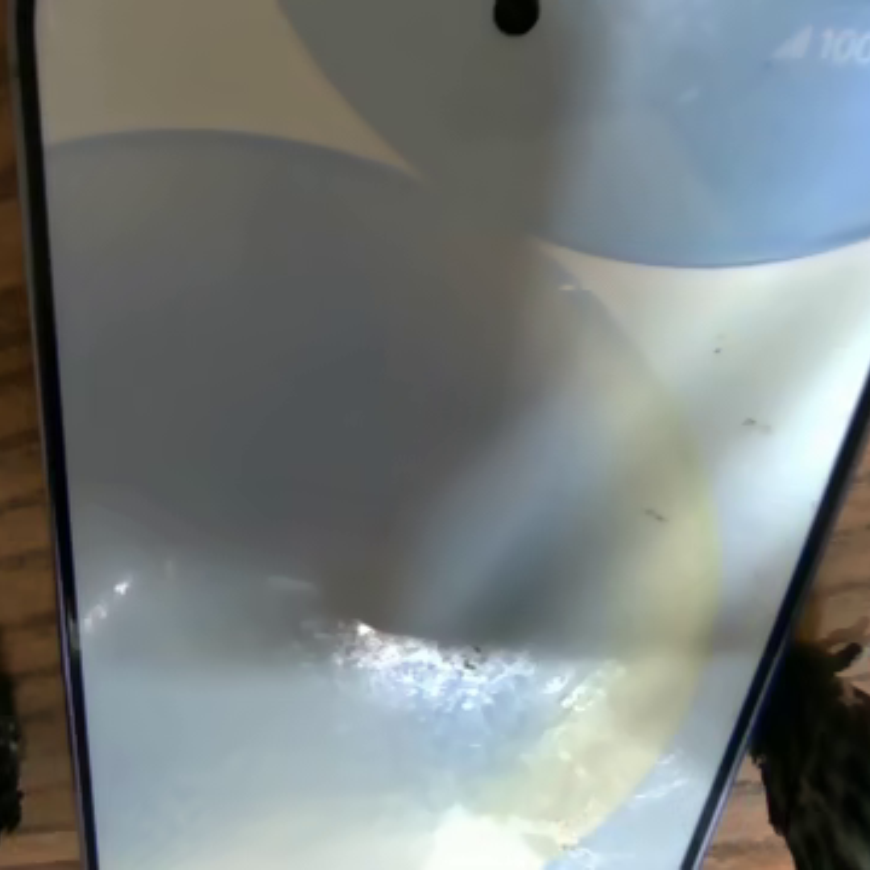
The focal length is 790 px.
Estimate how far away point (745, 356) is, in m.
0.070
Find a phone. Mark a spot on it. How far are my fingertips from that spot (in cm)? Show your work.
Where the fingertips would meet: at (359, 714), depth ≈ 9.5 cm
Phone: at (486, 254), depth ≈ 6.5 cm
Ahead = object depth - fingertip depth = 6.5 - 9.5 = -3.0 cm
Right of the fingertips ≈ 1.1 cm
Down from the fingertips ≈ -4.9 cm
Total distance = √(ahead² + right² + down²) = √((-3.0)² + 1.1² + (-4.9)²) = 5.8 cm
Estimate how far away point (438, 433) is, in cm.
7.3
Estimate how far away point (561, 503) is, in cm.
7.6
